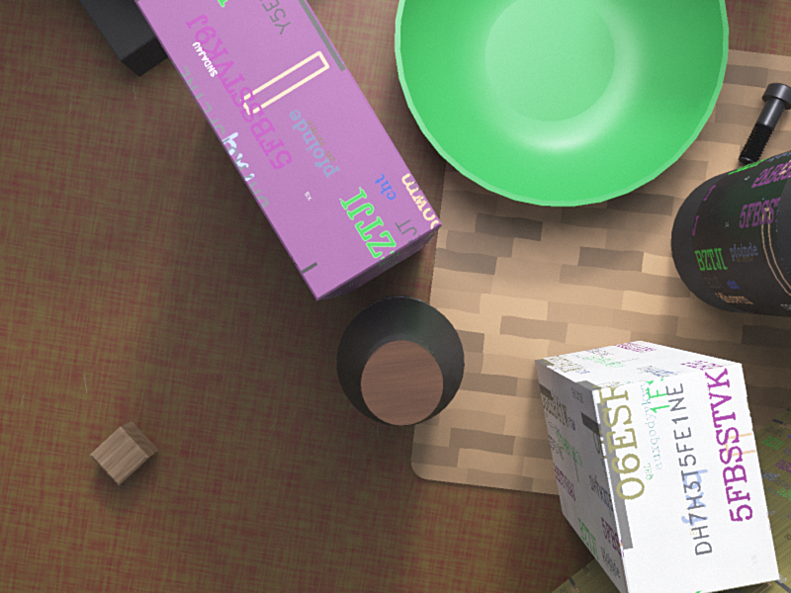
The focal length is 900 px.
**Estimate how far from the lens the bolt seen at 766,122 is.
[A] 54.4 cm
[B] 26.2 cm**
A

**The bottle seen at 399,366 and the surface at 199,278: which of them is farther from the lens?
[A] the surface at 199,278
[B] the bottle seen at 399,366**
A

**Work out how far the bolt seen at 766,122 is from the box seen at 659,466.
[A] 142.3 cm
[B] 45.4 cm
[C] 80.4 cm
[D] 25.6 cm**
D

